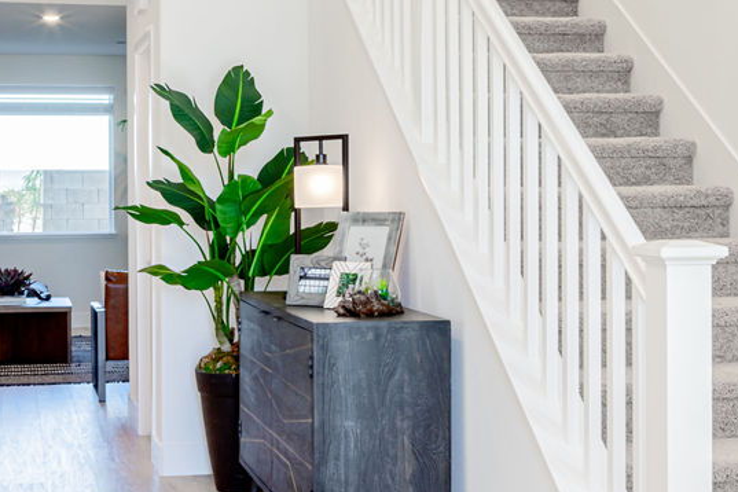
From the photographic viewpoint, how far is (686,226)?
408 centimetres

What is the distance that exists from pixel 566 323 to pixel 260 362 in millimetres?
1645

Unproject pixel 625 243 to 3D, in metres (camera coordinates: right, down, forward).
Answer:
(0.58, -0.01, 2.67)

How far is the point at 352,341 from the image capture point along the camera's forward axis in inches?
137

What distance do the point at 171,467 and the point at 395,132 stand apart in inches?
81.9

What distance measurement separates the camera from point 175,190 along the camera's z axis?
194 inches

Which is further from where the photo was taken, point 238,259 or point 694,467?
point 238,259

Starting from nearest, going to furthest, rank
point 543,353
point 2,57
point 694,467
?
point 694,467, point 543,353, point 2,57

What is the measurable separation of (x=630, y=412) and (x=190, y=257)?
101 inches

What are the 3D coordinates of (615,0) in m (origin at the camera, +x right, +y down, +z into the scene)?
(1.02, -1.02, 4.89)

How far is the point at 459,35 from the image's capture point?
397 cm

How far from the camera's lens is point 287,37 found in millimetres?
5358

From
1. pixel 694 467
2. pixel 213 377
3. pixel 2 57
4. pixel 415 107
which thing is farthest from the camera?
pixel 2 57

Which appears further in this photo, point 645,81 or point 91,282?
point 91,282

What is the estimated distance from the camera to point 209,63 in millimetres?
5255

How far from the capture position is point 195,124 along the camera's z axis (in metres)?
4.87

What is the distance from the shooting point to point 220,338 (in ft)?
16.6

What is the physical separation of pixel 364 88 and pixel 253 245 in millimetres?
1121

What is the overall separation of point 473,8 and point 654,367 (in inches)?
51.8

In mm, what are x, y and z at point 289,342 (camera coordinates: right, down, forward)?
(-264, 318, 3827)

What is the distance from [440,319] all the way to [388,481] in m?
0.51

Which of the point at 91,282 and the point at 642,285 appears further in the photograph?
the point at 91,282

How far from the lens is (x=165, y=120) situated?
5.33 meters
